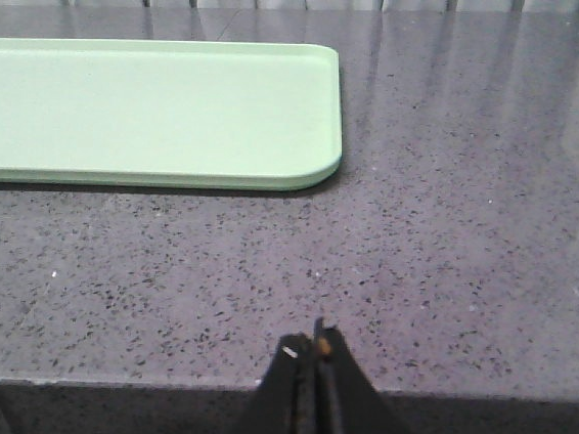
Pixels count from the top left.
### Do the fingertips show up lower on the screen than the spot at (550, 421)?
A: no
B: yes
A

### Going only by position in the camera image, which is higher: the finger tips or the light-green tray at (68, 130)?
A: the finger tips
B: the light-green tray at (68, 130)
B

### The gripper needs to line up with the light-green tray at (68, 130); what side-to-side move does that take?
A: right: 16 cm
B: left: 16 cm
B

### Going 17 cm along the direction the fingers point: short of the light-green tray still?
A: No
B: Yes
B

